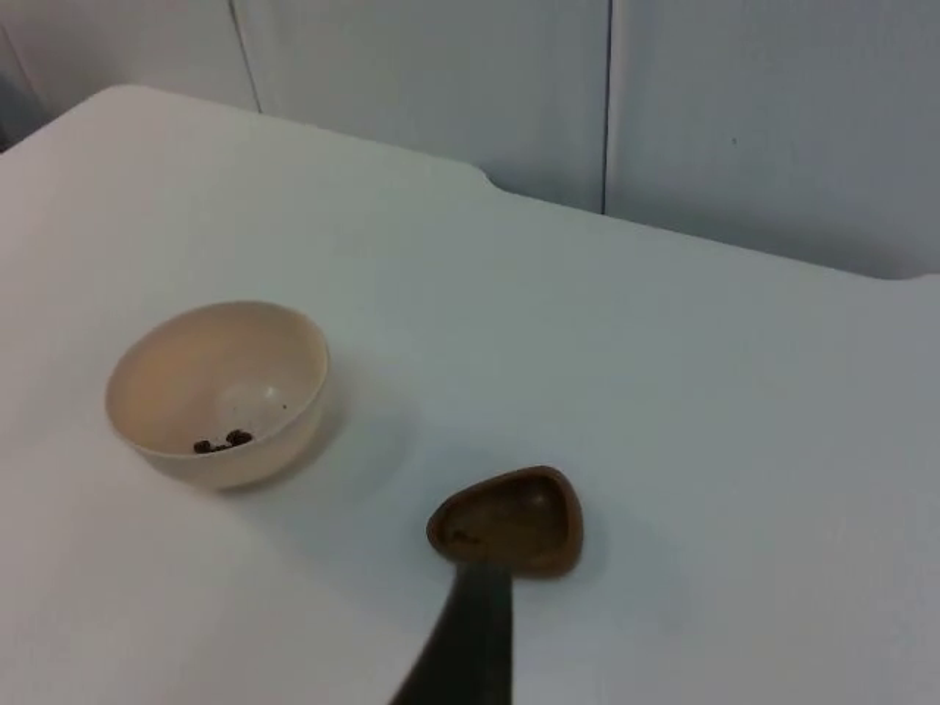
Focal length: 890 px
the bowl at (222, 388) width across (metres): 0.141
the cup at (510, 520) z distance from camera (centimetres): 55.6
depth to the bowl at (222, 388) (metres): 0.659
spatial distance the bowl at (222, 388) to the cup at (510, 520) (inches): 9.6
